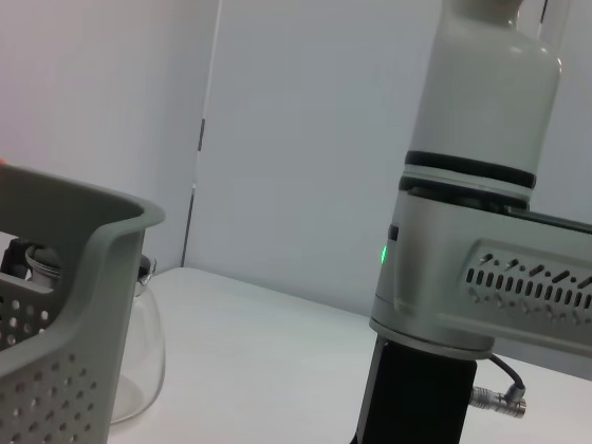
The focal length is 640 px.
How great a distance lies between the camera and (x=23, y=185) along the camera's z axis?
1.136 feet

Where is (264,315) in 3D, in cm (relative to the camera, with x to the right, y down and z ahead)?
(-3.8, 11.3, 77.3)

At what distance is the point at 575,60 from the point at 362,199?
0.308 meters

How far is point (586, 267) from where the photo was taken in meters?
0.270

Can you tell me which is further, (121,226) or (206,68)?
(206,68)

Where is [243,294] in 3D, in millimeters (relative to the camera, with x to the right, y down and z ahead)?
(-68, 95, 838)

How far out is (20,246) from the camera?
486mm

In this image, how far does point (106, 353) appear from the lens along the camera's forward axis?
0.284 meters

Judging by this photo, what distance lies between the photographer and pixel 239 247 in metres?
0.908

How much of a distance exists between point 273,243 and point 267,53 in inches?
10.11

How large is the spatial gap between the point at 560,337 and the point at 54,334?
20.3cm

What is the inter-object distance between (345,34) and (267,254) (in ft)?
1.020

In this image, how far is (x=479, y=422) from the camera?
595 millimetres

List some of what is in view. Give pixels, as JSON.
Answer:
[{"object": "glass vessel", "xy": [137, 349]}]

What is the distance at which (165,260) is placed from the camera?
34.81 inches

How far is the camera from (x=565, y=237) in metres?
0.270

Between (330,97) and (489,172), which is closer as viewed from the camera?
(489,172)

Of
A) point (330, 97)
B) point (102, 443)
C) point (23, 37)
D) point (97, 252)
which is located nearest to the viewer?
point (97, 252)
